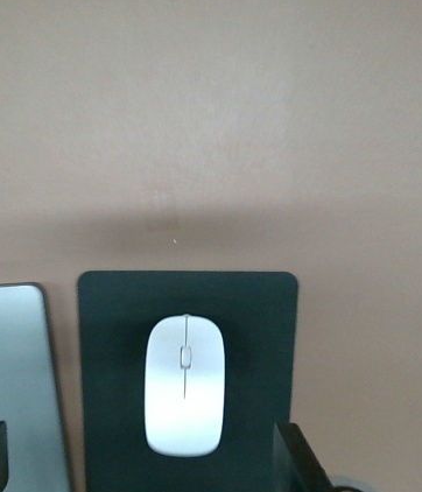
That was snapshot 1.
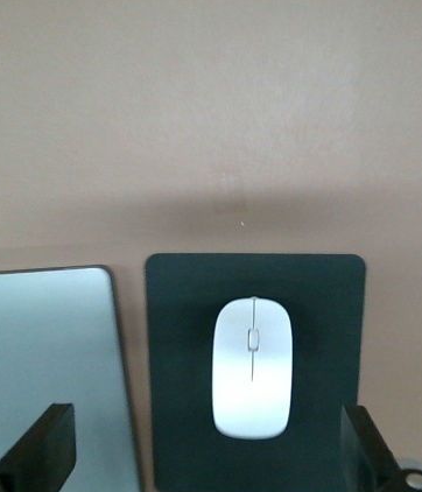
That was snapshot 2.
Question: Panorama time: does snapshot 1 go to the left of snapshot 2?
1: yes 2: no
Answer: 2: no

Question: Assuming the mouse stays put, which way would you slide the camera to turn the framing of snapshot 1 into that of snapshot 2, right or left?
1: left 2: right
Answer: 1: left

